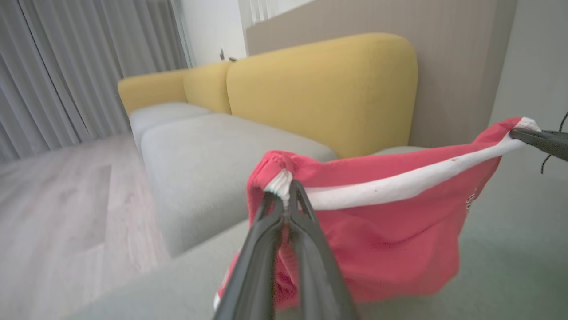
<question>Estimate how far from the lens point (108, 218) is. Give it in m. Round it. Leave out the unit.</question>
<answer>1.09</answer>
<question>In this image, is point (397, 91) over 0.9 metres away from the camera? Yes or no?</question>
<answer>No.</answer>
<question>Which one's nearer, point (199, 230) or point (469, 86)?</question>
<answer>point (199, 230)</answer>
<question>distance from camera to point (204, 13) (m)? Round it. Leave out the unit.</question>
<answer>2.06</answer>
